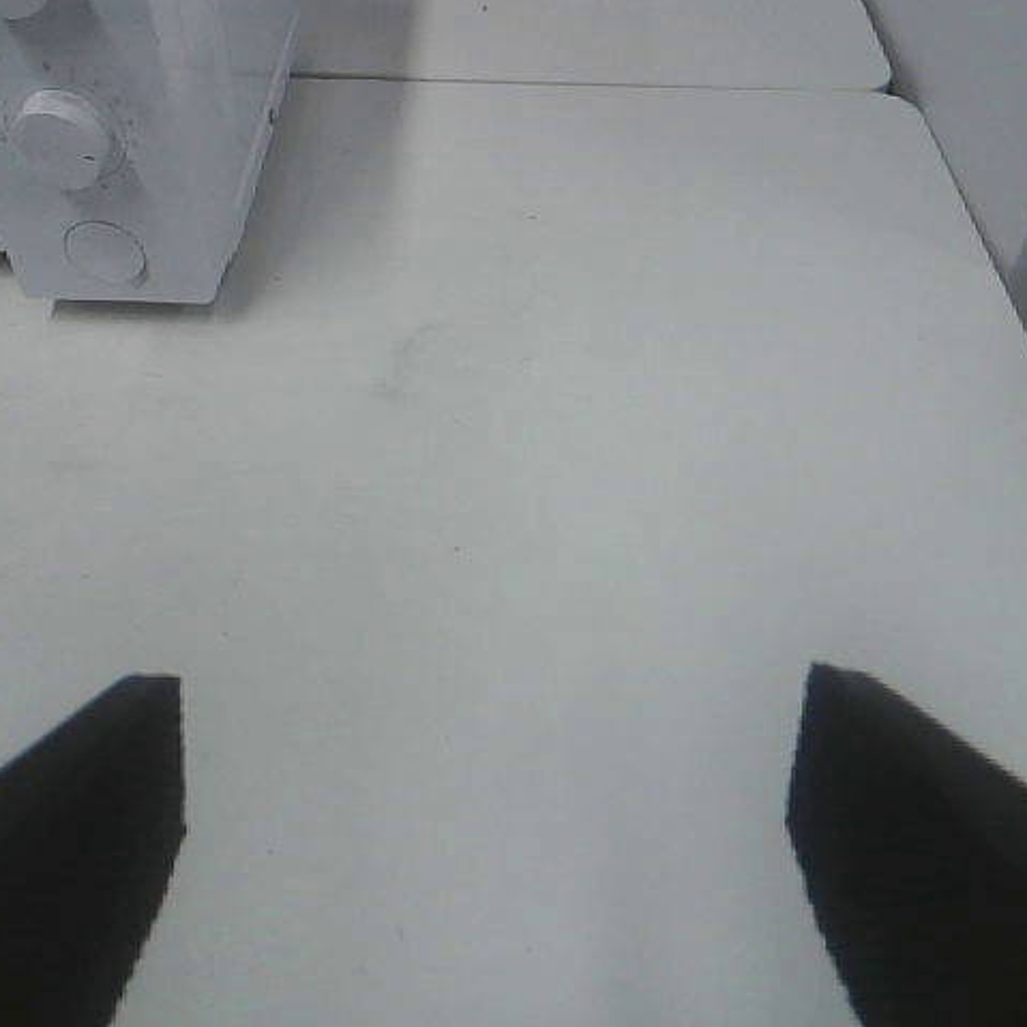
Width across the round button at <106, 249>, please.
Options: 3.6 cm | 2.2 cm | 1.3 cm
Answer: 3.6 cm
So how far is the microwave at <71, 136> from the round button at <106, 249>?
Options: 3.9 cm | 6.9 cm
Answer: 6.9 cm
